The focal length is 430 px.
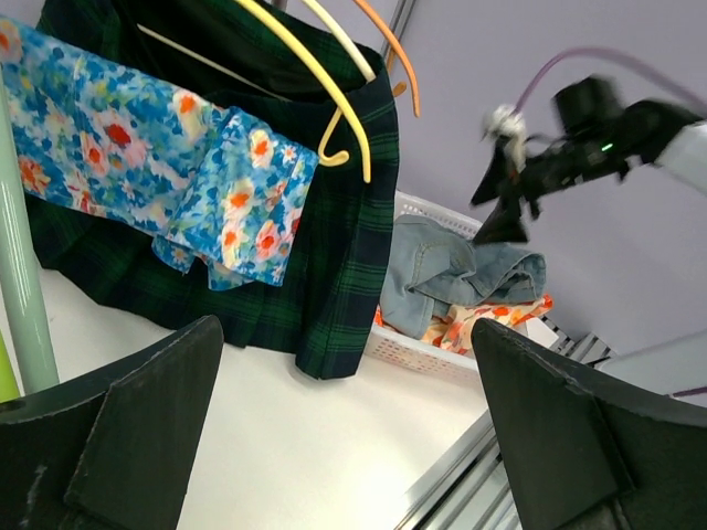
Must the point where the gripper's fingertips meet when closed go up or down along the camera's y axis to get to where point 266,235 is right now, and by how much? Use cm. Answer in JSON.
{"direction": "up", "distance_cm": 5.2}

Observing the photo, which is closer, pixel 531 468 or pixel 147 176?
pixel 531 468

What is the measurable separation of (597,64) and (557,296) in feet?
1.454

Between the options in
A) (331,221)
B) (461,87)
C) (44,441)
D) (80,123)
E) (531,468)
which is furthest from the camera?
(461,87)

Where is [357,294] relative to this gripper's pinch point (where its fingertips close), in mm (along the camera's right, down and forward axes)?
(4, 12, 381)

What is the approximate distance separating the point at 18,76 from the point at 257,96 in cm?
20.7

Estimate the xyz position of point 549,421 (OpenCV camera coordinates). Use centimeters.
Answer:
(4.2, 3.3, 9.2)

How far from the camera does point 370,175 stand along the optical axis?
1.402ft

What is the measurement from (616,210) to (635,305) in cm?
18.5

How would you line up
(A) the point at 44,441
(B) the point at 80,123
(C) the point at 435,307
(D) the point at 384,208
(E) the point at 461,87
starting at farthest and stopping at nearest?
(E) the point at 461,87, (C) the point at 435,307, (D) the point at 384,208, (B) the point at 80,123, (A) the point at 44,441

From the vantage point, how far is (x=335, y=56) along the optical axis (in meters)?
0.438

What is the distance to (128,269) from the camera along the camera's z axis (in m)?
0.583

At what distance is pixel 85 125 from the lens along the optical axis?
1.267ft

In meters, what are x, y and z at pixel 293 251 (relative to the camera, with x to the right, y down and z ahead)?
(-0.084, -0.024, 0.586)

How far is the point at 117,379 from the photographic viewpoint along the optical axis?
8.8 cm

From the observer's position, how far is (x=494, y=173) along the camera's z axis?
61.8 centimetres

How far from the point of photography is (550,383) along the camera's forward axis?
92 mm

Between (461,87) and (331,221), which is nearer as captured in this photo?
(331,221)

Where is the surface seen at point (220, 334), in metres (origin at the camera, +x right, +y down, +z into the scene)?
(-0.045, 0.022, 0.145)

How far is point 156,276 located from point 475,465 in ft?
1.674

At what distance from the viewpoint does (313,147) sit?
430 millimetres

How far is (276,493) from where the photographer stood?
48.3 centimetres

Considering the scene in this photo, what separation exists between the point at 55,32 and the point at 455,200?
2.584ft

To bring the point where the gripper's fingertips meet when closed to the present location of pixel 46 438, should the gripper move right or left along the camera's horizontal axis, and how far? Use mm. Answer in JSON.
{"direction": "left", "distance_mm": 44}

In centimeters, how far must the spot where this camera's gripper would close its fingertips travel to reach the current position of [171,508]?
7.4

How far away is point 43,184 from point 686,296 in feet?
3.134
